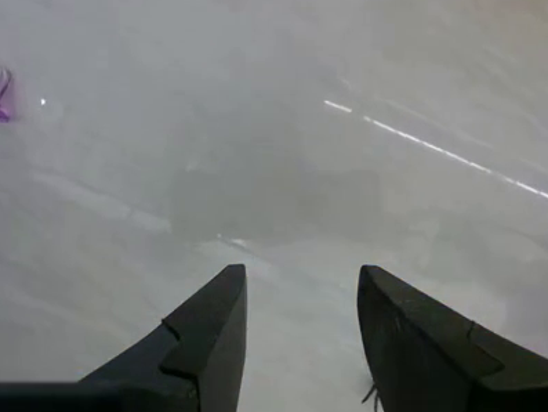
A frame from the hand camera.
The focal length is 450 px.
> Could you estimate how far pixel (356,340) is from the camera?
8.8 inches
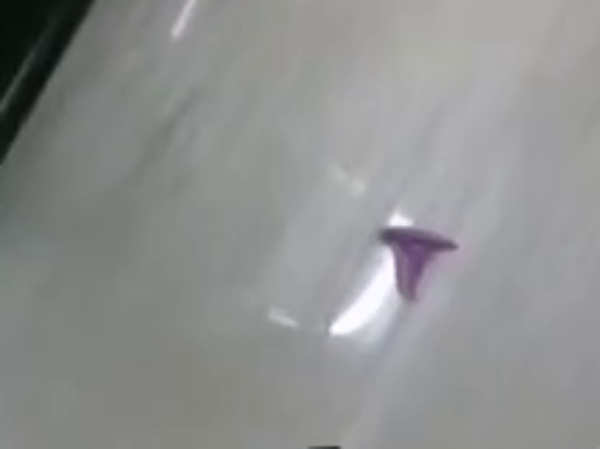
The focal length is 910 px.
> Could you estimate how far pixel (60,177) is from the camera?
10.8 inches
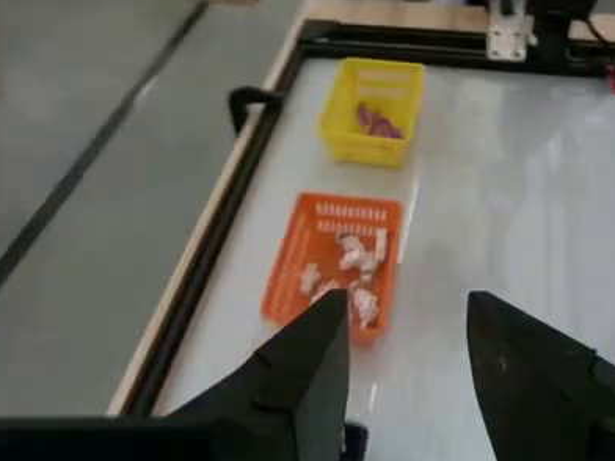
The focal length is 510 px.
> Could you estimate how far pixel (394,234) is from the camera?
21.0 inches
